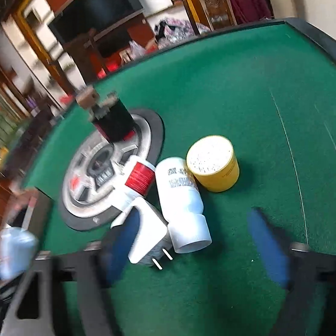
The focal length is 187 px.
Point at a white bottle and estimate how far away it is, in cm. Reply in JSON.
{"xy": [184, 201], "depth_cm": 14.4}
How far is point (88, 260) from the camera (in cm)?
6.3
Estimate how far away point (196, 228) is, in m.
0.133
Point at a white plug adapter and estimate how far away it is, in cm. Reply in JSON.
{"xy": [146, 235], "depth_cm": 14.5}
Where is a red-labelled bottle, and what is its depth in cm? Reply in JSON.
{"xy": [139, 176], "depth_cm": 17.9}
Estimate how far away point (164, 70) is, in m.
0.403
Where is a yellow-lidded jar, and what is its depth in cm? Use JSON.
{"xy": [213, 167], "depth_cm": 15.0}
